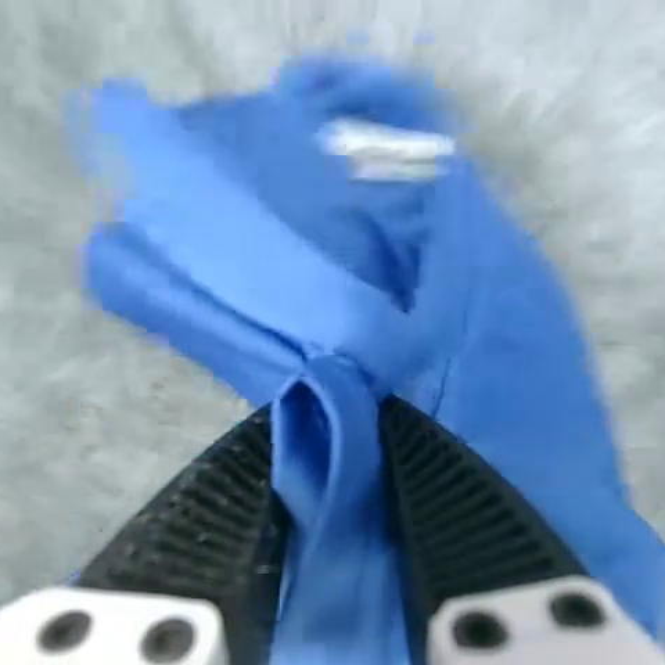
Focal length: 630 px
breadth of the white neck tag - 1.4 cm
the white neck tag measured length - 3.0 cm
